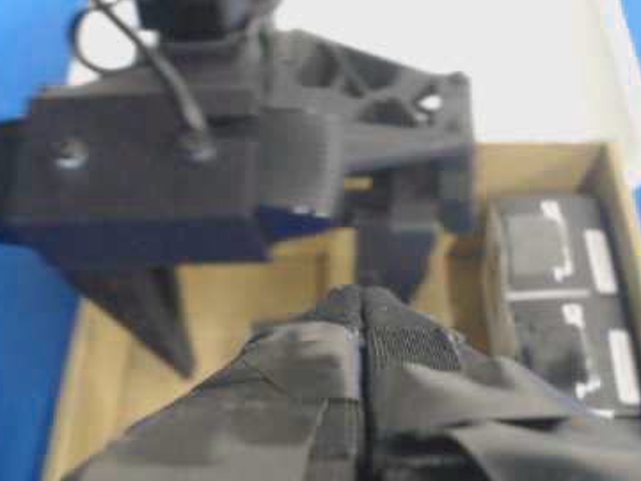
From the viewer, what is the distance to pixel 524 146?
1.535 ft

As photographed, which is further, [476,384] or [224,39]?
[224,39]

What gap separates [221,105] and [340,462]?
239 millimetres

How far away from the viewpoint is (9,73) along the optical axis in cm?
61.9

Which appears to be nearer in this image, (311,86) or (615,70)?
(311,86)

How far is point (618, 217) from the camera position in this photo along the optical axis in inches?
17.61

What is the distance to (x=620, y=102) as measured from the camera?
0.517 meters

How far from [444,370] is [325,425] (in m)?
0.016

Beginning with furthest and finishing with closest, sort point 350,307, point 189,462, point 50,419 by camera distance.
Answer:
point 50,419
point 350,307
point 189,462

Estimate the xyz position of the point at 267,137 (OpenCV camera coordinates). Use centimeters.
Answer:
(-1.4, -2.8, 30.5)

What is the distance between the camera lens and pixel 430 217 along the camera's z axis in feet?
1.192

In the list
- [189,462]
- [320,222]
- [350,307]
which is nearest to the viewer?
[189,462]

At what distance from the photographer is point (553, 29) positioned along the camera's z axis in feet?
1.909

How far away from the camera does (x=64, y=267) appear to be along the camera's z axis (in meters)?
0.315

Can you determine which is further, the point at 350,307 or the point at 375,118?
the point at 375,118

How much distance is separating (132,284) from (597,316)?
179mm

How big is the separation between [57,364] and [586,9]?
0.313 metres

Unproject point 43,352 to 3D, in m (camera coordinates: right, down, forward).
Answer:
(-0.117, 0.047, 0.484)

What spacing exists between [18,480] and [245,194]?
8.08 inches

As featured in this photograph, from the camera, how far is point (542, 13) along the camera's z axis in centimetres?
58.6

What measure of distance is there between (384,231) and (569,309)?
3.80 inches

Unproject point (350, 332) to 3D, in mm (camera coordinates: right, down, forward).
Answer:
(3, 8, 103)

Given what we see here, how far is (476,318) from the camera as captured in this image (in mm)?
475
